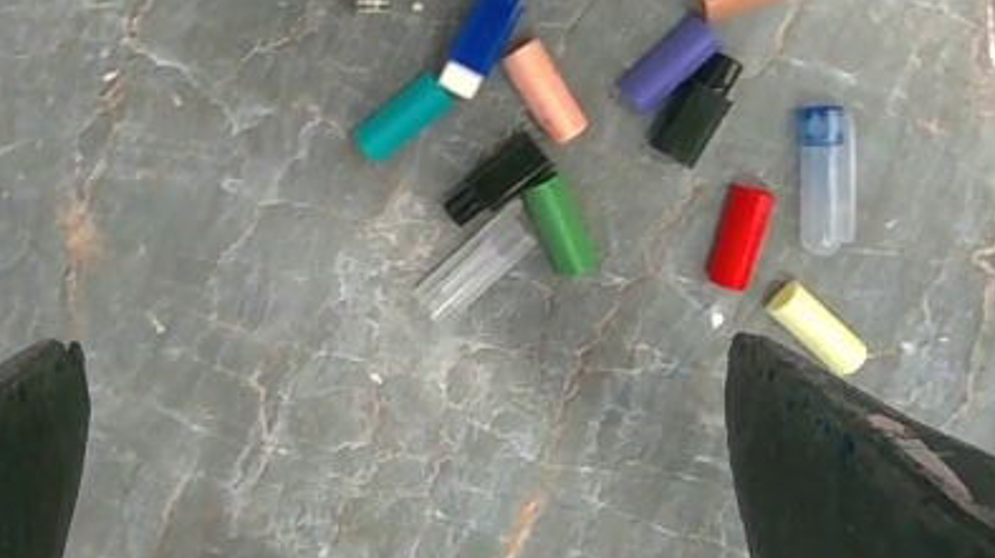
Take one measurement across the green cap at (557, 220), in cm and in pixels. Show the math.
Actual size ≈ 3.1 cm
Edge pixels: (540, 181), (583, 276)
Size in the image = √((583 - 540)² + (276 - 181)²) = 104 px
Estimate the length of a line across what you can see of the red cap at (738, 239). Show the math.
Actual size ≈ 3.0 cm
Edge pixels: (725, 285), (754, 188)
Size in the image = √((754 - 725)² + (285 - 188)²) = 101 px
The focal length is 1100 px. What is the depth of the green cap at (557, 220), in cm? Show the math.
Depth = focal length × actual size / size in the image = 1100 × 3.1 / 104 = 32.8 cm
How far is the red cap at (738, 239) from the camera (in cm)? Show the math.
Depth = focal length × actual size / size in the image = 1100 × 3.0 / 101 = 32.7 cm
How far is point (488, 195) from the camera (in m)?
0.322
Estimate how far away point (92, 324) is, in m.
0.349
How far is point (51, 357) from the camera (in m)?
0.136
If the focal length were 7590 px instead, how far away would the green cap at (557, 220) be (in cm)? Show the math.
Depth = focal length × actual size / size in the image = 7590 × 3.1 / 104 = 226.2 cm
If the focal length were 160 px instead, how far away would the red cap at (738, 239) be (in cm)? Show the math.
Depth = focal length × actual size / size in the image = 160 × 3.0 / 101 = 4.8 cm
